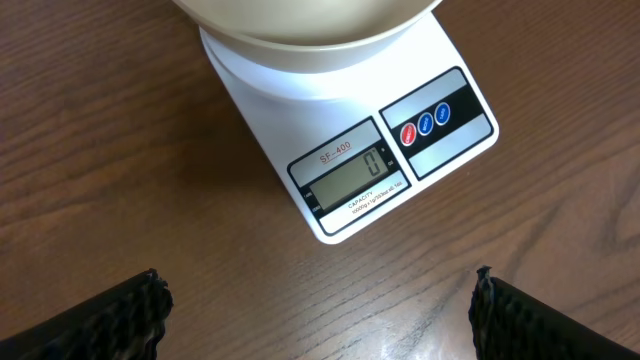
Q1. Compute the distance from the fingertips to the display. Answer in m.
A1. 0.13

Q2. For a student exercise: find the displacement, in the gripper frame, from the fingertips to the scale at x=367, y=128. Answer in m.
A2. 0.03 right / 0.01 up / 0.14 forward

